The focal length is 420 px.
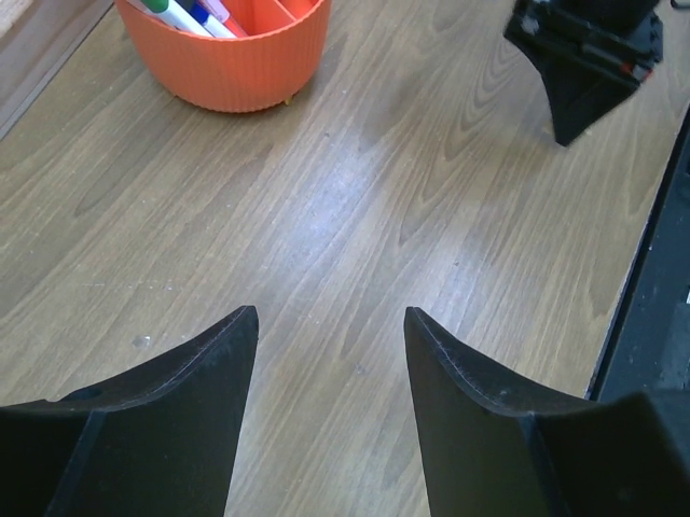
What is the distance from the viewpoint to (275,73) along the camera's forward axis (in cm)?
28.9

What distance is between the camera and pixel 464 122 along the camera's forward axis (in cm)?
37.7

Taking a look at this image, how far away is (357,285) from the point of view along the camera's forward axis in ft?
1.048

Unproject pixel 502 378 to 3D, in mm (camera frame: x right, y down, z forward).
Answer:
(31, 23, 84)

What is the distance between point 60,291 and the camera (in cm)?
28.5

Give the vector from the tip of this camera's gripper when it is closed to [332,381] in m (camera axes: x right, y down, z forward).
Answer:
(-0.004, 0.065, 0.148)

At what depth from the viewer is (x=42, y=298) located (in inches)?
11.08

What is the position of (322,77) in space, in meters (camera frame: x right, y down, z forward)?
(-0.022, -0.163, 0.366)

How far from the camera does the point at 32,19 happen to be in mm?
289

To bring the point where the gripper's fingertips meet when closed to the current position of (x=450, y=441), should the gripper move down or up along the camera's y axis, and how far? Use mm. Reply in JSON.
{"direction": "down", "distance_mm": 17}

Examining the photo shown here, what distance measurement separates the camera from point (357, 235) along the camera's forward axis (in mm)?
331

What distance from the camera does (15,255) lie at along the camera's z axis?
0.286m

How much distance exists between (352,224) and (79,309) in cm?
20.1

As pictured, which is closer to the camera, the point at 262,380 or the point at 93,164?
the point at 262,380

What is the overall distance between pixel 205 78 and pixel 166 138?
71 millimetres

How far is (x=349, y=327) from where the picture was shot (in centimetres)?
31.0

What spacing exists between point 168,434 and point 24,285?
27.6 centimetres

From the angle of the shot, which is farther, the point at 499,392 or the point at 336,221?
the point at 336,221

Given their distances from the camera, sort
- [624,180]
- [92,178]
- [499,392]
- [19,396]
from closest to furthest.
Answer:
1. [499,392]
2. [19,396]
3. [92,178]
4. [624,180]

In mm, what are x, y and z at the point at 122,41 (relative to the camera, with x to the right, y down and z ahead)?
(-186, -183, 344)

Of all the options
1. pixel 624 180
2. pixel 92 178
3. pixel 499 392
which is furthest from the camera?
pixel 624 180

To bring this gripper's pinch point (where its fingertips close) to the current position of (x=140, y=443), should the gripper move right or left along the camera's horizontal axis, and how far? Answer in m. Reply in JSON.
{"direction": "left", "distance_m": 0.027}

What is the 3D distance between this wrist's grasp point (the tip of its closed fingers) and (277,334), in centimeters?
16.0

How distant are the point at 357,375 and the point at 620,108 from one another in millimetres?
369

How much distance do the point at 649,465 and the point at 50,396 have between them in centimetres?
32.4

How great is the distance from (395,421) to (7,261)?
0.949 ft
